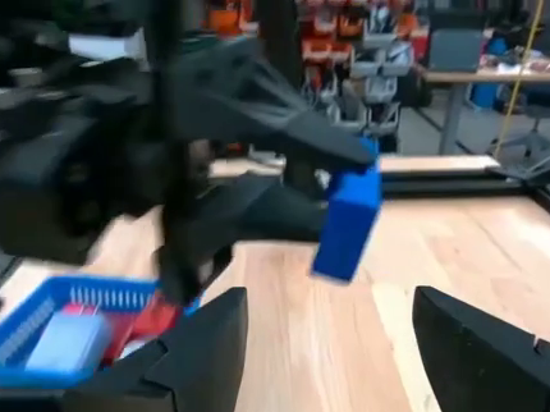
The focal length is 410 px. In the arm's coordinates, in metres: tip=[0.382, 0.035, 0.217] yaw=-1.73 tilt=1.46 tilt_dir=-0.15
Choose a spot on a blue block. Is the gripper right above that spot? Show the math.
Blue block: at (354, 202)
Where the gripper would land: below the image
Gap right in the image ≈ 0.011 m
Gap up in the image ≈ 0.043 m
Image right, in the arm's axes = (cos(yaw), sin(yaw)) = (cos(-1.73), sin(-1.73)) = (-0.159, -0.987)
Image up, in the arm's axes = (-sin(yaw), cos(yaw)) = (0.987, -0.159)
Move = gap right * image right + gap up * image up = 0.011 * (-0.159, -0.987) + 0.043 * (0.987, -0.159) = (0.041, -0.018) m
Goal = tip + move = (0.382, 0.035) + (0.041, -0.018) = (0.423, 0.017) m
Distance to move = sqrt(0.041^2 + (-0.018)^2) = 0.045 m
Lined up (within 0.02 m)? 0.045 >= 0.02, so no
